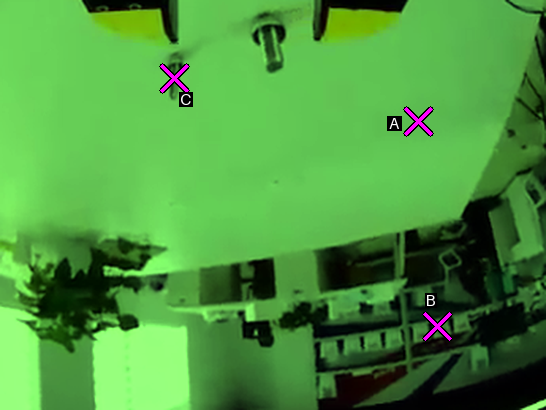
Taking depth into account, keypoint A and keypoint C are 0.39 m apart.
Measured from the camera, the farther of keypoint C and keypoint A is keypoint A.
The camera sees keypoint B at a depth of 4.42 m.
